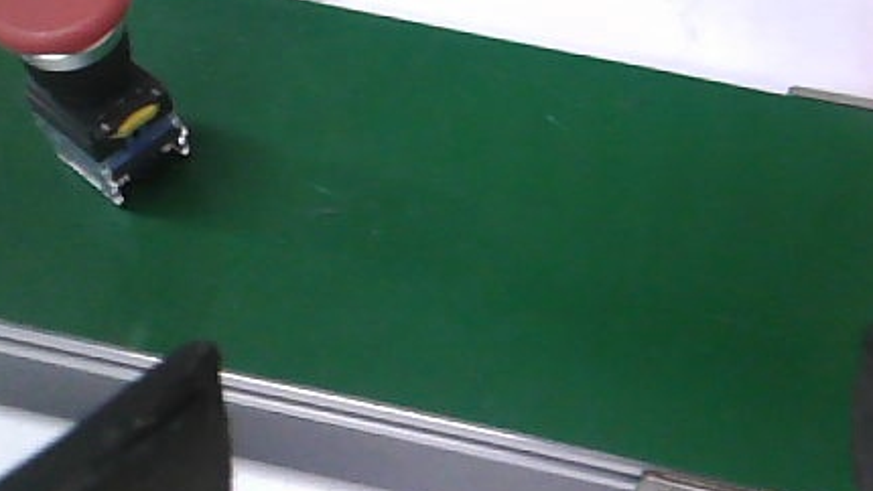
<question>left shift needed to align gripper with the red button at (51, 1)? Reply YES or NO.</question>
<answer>YES</answer>
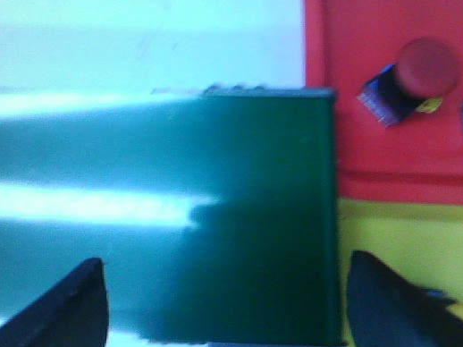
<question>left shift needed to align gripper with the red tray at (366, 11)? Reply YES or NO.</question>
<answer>NO</answer>
